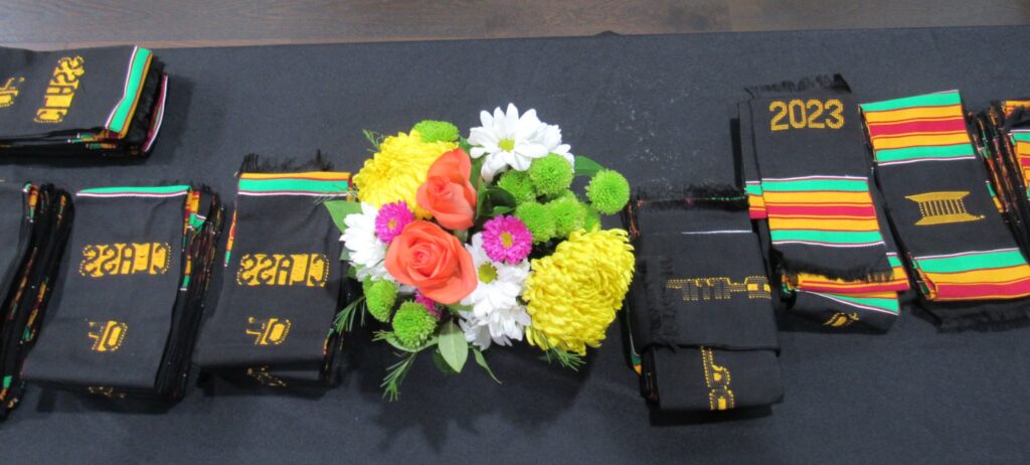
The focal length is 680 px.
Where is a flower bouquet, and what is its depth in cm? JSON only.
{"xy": [483, 244], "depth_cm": 49.9}
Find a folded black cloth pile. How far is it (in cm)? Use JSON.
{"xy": [819, 203], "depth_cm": 71.8}
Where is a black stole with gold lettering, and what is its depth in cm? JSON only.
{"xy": [281, 280], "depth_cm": 68.1}
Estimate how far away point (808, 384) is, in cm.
71.1
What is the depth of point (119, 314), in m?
0.683
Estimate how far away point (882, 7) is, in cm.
94.5
